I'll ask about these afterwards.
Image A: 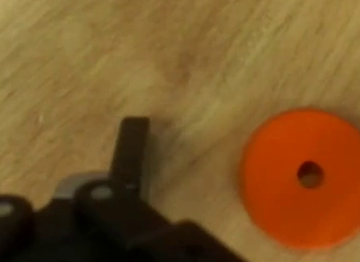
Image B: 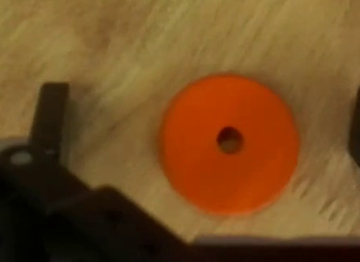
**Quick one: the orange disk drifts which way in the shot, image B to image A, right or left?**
right

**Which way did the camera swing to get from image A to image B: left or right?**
right

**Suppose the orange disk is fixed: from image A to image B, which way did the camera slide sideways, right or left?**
right

